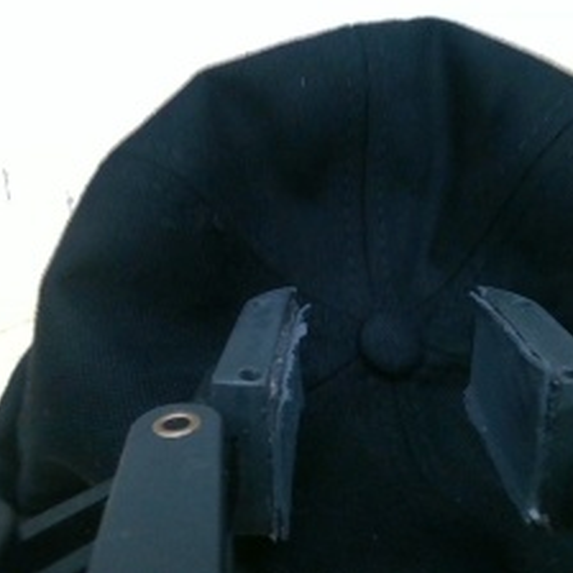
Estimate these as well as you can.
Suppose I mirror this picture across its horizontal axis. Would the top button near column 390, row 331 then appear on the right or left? Right.
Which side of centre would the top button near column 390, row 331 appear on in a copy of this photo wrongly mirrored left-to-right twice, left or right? Right.
